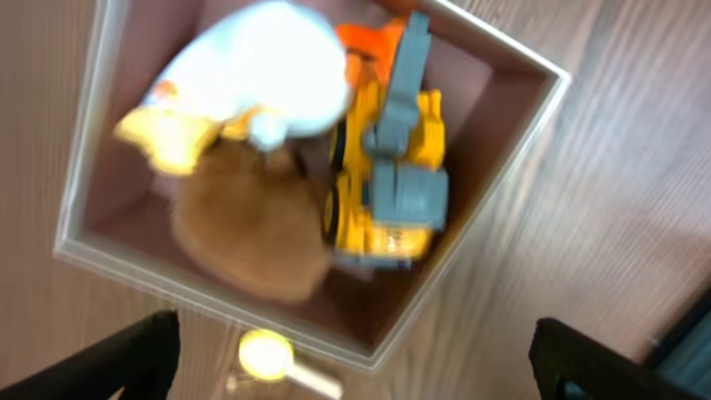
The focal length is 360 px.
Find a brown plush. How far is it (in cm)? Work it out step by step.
Pixel: (248, 205)
Endpoints: (174, 211), (320, 228)
Size in pixels = √((320 − 174)² + (228 − 211)²) = 147 px
True size ≈ 8.4 cm
Distance from the camera = focal length × true size ÷ size in pixels = 360 × 8.4 ÷ 147 = 20.6 cm
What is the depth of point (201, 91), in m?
0.19
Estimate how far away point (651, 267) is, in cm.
29.7
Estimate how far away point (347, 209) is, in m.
0.20
